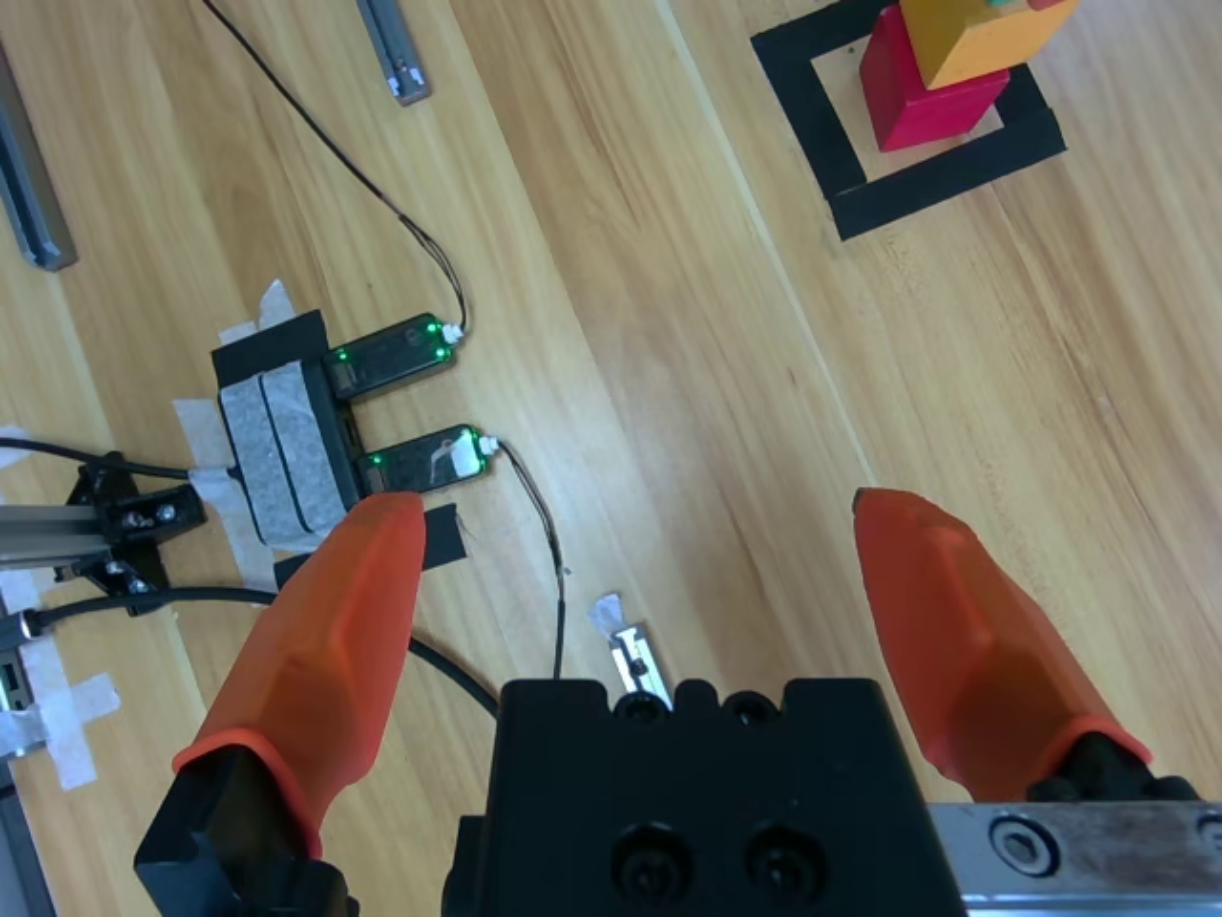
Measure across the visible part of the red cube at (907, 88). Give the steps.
True size ~ 5.4 cm
Opposite edges: (862, 62), (974, 127)
Apparent size = sqrt((974 - 862)**2 + (127 - 62)**2) = 129 px
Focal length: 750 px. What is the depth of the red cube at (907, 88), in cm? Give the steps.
Depth = focal length * true size / apparent size = 750 * 5.4 / 129 = 31.4 cm
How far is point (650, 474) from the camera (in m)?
0.327
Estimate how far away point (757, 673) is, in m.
0.319
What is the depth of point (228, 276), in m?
0.348
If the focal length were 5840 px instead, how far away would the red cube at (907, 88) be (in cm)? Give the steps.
Depth = focal length * true size / apparent size = 5840 * 5.4 / 129 = 244.5 cm
